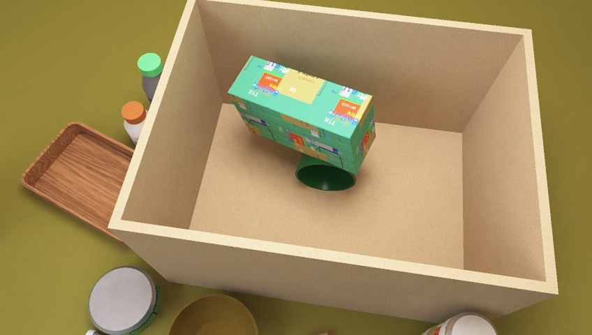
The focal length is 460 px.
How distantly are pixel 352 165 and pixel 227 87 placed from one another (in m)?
0.250

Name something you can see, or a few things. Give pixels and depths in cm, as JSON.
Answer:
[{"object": "box", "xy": [305, 112], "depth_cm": 52.1}, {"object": "can", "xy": [124, 301], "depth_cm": 56.8}]

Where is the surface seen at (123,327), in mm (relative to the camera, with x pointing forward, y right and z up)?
(554, -209, -194)

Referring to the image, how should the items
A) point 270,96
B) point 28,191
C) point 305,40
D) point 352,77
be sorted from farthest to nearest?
point 28,191 > point 352,77 > point 305,40 > point 270,96

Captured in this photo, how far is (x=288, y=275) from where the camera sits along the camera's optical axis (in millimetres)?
476

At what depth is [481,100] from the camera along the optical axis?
633mm

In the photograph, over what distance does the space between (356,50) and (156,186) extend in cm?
29.8

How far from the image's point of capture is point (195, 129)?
0.613m

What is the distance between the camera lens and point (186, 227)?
62.8 cm

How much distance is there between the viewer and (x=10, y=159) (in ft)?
2.288

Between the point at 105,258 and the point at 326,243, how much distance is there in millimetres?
304

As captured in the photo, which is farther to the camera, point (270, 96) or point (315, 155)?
point (315, 155)

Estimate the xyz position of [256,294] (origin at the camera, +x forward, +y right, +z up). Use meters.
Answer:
(0.599, -0.052, -0.166)

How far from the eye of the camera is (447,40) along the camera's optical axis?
21.35 inches

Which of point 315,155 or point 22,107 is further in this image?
point 22,107

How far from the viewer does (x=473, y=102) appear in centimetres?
63.9

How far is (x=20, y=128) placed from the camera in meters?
0.722

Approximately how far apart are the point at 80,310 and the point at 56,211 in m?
0.152
